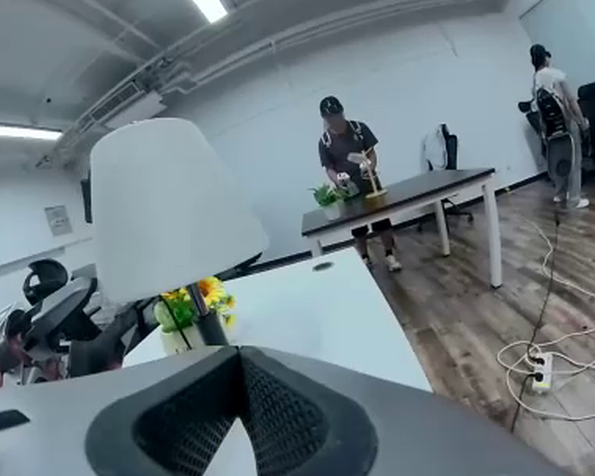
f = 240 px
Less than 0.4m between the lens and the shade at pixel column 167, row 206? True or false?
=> true
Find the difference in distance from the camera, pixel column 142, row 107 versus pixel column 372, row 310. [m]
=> 2.28
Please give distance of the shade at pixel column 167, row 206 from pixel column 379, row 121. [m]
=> 3.38
